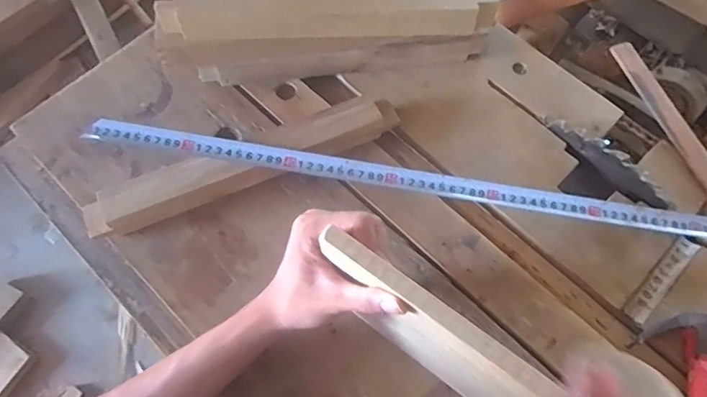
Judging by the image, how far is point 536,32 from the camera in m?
0.774

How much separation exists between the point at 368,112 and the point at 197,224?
0.669 ft

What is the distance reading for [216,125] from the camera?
57.3cm

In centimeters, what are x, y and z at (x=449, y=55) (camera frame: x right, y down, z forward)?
(10.6, -15.9, 59.0)

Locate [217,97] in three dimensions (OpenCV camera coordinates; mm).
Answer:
(-150, -111, 588)

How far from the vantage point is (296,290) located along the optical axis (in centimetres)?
39.8

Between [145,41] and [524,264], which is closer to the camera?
[524,264]

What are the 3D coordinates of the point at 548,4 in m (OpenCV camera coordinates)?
(0.238, -0.238, 0.654)

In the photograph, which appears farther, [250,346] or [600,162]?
[600,162]

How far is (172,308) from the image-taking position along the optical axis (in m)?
0.497

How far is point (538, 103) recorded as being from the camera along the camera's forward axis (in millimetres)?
591

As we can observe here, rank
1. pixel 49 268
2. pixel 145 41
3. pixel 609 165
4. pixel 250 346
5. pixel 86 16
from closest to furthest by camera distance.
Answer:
1. pixel 250 346
2. pixel 609 165
3. pixel 145 41
4. pixel 49 268
5. pixel 86 16

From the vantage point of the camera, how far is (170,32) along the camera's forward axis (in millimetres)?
529

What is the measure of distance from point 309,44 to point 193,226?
0.220 metres

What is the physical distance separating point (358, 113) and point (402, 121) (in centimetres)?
6.1

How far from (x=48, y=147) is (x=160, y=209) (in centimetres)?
15.2

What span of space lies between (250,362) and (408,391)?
13.9cm

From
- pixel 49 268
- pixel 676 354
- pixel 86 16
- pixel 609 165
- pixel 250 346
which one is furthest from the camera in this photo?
pixel 86 16

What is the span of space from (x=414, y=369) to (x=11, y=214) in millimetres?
1378

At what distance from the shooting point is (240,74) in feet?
1.903

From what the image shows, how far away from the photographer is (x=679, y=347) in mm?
473

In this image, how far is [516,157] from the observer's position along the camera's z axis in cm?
56.5

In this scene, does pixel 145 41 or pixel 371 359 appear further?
pixel 145 41
